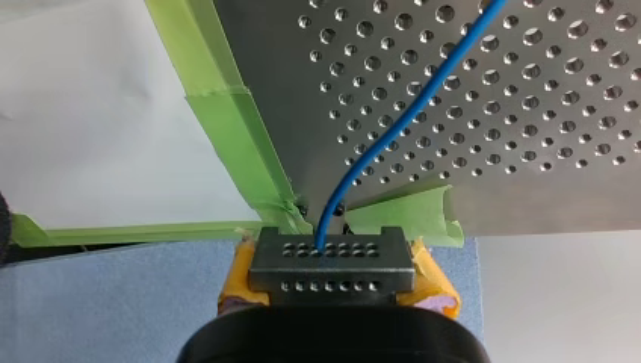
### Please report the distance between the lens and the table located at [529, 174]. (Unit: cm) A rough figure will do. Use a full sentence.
Seen from the camera, the table located at [529, 174] lies at a depth of 30 cm.

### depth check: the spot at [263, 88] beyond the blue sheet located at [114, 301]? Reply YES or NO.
NO.

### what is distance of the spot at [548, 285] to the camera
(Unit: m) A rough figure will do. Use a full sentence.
From where the picture was taken, the spot at [548, 285] is about 0.47 m away.

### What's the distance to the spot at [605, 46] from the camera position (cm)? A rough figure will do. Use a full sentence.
From the lens, the spot at [605, 46] is about 23 cm away.

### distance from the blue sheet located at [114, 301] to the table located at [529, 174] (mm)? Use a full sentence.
Measured in 3D, the distance from the blue sheet located at [114, 301] to the table located at [529, 174] is 408 mm.

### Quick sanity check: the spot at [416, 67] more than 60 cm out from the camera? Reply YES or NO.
NO.

